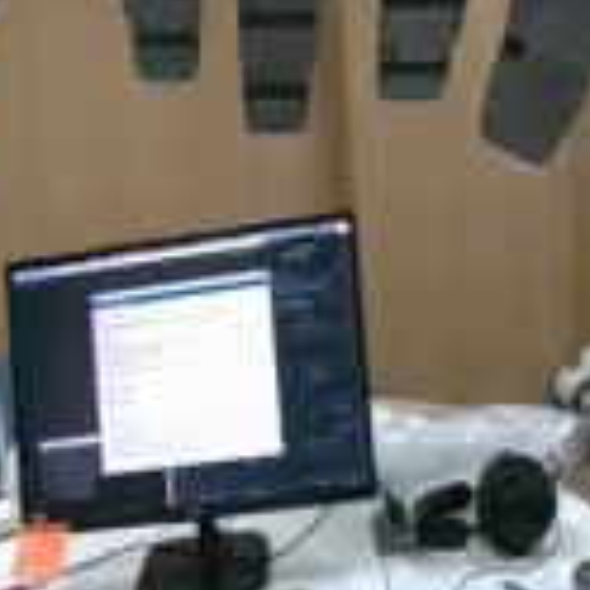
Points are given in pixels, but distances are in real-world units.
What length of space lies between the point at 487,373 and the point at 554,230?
49.5 centimetres

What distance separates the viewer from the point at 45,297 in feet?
3.254

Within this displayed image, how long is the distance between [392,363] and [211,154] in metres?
0.980

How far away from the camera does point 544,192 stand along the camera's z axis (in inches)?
103.92

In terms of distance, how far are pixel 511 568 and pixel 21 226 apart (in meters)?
2.319

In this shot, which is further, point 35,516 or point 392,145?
point 392,145

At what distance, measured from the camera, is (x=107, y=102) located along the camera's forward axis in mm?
2680

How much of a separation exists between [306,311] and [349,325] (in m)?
0.066

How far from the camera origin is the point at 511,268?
2642 millimetres

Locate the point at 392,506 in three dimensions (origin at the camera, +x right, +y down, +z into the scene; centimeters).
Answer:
(15.9, 26.4, 108.2)

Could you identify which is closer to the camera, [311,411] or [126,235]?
[311,411]

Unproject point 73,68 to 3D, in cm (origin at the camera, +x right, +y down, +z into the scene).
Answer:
(-92.0, -70.7, 266.6)

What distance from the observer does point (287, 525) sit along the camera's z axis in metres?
1.132

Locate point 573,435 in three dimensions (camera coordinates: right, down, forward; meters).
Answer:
(0.476, 0.183, 1.151)

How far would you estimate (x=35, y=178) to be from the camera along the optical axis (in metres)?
2.671

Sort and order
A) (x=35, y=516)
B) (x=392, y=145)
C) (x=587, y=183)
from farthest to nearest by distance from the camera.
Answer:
(x=587, y=183)
(x=392, y=145)
(x=35, y=516)

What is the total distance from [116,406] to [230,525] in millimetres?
294

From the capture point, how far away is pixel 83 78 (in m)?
2.671

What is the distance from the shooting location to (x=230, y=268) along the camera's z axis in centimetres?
99.5

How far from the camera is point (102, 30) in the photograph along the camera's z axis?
8.743ft

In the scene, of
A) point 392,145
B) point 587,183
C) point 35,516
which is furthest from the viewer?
point 587,183

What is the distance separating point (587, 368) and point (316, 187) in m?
1.172
